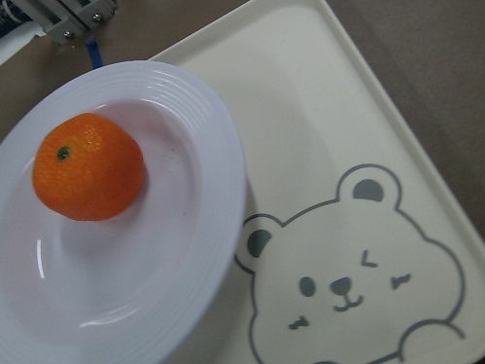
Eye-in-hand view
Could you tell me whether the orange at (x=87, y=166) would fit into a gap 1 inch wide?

Nope.

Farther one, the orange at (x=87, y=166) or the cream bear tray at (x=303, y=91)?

The cream bear tray is further away.

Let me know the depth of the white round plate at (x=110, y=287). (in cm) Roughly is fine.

Somewhere near 29 centimetres.

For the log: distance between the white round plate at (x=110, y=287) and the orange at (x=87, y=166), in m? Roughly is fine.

About 0.08 metres, straight-line.

